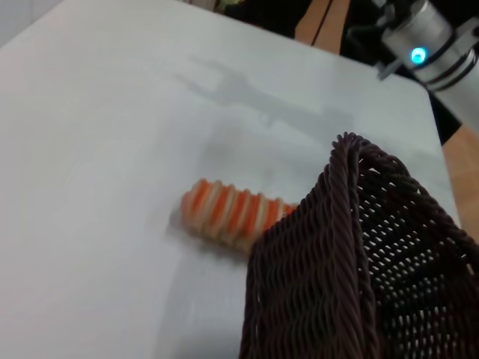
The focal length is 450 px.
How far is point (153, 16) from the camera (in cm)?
72.1
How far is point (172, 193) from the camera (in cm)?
48.2
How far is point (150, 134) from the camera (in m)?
0.533
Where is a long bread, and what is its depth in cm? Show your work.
Pixel: (231, 213)
Edges: (223, 245), (243, 190)
Apparent size = √((243 − 223)² + (245 − 190)²) = 59 px
True size ≈ 5.8 cm
Distance from the camera = focal length × true size / apparent size = 450 × 5.8 / 59 = 44.2 cm
